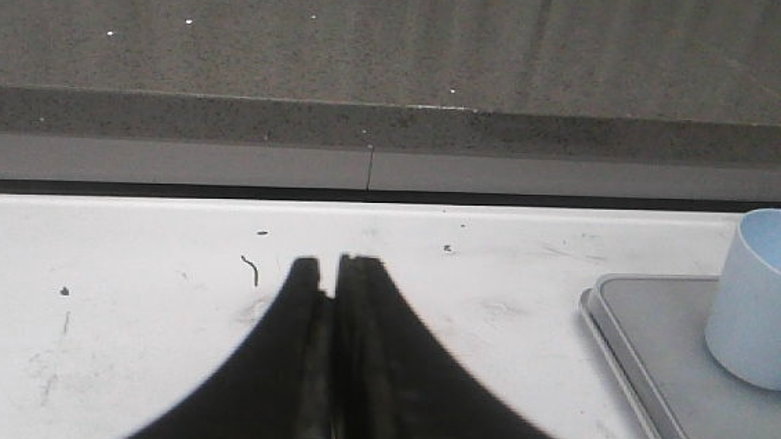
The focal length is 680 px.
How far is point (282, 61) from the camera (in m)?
0.580
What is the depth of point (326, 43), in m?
0.626
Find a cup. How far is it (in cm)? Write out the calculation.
Pixel: (743, 333)
Edges: (743, 217), (743, 378)
Apparent span = 378 - 217 = 161 px
True span ≈ 9.3 cm
Depth = focal length * true span / apparent span = 680 * 9.3 / 161 = 39.3 cm
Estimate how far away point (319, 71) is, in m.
0.571
